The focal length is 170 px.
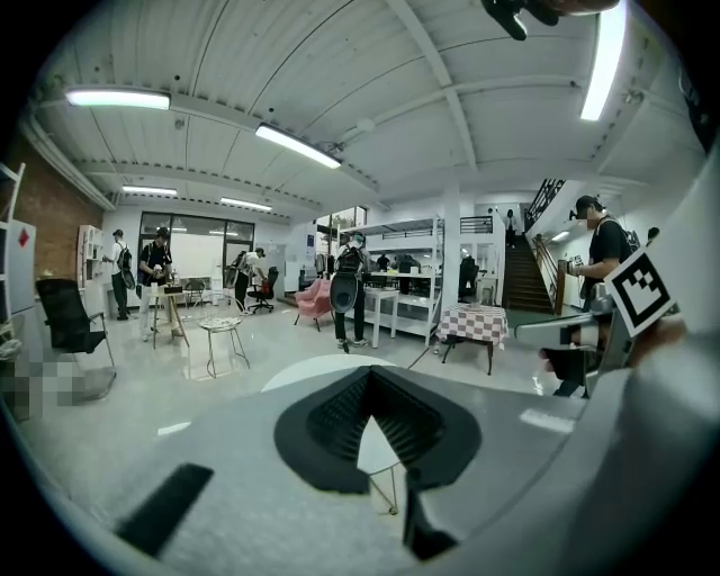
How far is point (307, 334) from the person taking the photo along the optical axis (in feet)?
8.409

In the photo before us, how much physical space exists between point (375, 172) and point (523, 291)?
4691mm

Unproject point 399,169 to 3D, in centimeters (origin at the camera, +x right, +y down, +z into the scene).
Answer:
(62.7, -206.0, 268.4)

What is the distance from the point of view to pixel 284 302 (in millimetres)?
4668

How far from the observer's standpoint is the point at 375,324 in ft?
7.236

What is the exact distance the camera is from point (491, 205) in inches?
258.29

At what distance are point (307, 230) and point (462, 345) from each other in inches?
212.35

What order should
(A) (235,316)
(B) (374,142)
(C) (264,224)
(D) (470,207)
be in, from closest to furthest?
(B) (374,142), (A) (235,316), (C) (264,224), (D) (470,207)

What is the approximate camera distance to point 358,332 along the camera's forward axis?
2.240 metres

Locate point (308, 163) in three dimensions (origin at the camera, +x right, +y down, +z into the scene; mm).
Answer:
(-964, -2072, 2491)

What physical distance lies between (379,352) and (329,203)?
387.9cm

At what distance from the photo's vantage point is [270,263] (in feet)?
15.250

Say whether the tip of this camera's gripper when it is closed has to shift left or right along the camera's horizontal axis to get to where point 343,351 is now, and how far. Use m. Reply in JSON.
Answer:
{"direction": "left", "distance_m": 0.282}

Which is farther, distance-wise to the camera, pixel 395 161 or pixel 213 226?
pixel 213 226

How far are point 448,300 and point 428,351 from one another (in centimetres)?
95.4

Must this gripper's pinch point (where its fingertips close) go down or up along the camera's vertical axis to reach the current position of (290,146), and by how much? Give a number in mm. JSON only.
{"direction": "up", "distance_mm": 1686}

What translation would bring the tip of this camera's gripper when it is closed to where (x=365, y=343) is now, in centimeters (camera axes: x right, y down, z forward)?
(-0.5, 77.2, 215.8)

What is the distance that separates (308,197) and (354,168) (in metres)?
1.670

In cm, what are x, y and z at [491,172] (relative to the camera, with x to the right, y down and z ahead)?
(200.8, -177.7, 205.0)

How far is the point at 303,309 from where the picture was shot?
2808mm

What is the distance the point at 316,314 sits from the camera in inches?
107.67

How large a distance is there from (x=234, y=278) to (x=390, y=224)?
10.957 feet

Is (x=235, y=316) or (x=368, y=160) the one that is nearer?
(x=368, y=160)

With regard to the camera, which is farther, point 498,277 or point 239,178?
point 498,277

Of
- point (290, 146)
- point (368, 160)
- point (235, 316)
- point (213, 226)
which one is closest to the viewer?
point (290, 146)

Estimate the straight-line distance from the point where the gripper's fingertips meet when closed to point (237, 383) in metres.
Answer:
1.847

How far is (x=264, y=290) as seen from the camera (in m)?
3.625
